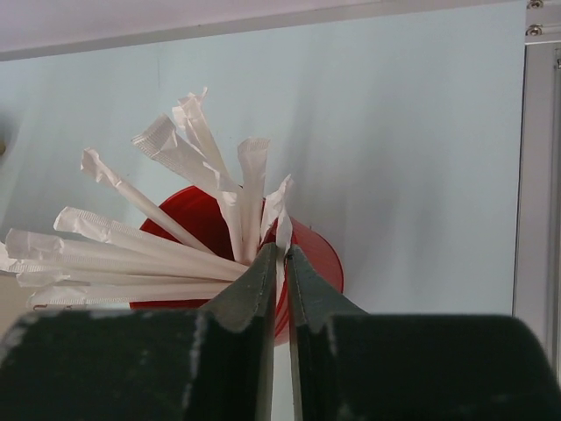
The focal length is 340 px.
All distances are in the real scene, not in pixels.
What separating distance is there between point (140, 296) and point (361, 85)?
0.29m

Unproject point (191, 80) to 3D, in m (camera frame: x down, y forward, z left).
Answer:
(-0.170, 0.439, 0.120)

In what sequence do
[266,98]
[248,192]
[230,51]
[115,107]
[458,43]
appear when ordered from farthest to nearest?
[115,107], [230,51], [266,98], [458,43], [248,192]

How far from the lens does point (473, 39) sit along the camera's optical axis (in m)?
0.33

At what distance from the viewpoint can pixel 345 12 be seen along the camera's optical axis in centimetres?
38.8

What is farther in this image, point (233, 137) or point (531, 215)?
point (233, 137)

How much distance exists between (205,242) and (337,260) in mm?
133

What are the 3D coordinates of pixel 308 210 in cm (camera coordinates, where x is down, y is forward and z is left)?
(-0.3, 34.1, -2.4)

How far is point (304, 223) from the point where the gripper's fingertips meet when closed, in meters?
0.19

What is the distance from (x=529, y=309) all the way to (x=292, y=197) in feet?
0.73

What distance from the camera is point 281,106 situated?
15.04 inches

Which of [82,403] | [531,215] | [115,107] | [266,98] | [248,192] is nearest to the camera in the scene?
[82,403]

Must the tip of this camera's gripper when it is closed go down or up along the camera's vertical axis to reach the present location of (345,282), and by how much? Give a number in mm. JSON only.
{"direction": "down", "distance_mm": 47}

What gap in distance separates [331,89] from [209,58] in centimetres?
17.8

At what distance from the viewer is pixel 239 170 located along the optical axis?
15.01 inches

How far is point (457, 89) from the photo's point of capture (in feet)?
1.05

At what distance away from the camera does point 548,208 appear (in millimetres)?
284

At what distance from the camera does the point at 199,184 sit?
141 mm

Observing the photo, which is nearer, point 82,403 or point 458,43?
point 82,403

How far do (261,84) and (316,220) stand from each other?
7.04 inches

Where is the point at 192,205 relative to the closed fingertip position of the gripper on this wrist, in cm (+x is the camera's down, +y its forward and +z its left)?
(-2.1, 6.8, 5.7)

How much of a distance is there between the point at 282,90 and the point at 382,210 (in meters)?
0.18

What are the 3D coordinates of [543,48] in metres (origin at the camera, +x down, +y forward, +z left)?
(-0.153, 0.317, -0.242)

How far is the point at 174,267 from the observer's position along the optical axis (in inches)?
8.22

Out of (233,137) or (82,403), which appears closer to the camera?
(82,403)

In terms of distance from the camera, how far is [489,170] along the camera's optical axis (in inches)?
11.58

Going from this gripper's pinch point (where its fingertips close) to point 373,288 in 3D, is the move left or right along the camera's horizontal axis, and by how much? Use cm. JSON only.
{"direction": "right", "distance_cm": 8.0}
